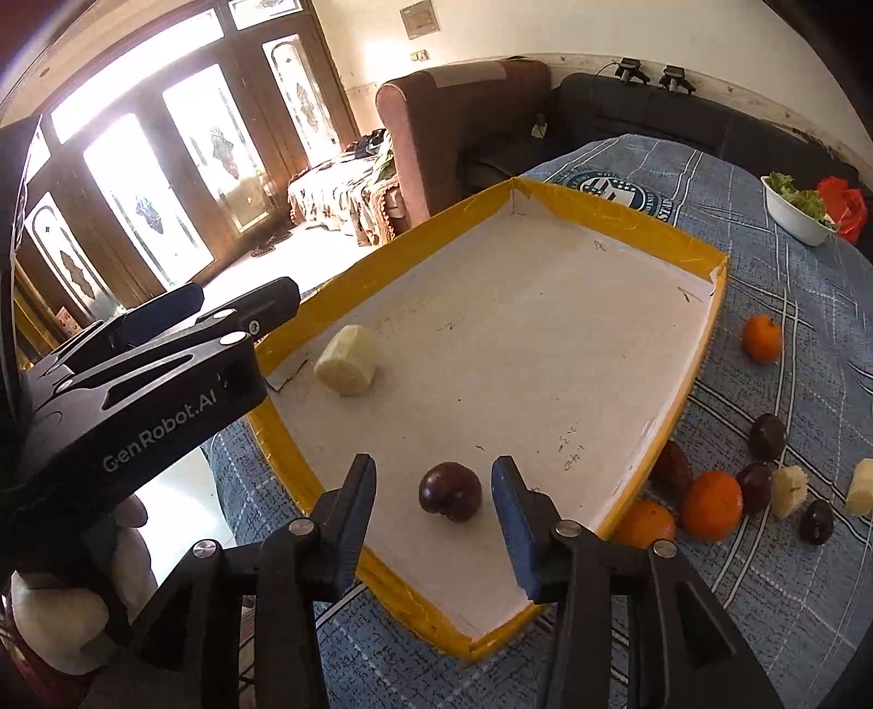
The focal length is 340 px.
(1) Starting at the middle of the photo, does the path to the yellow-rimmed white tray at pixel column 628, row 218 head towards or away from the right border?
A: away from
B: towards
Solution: B
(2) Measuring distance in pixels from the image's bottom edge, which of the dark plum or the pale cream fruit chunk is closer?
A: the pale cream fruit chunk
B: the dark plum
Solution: B
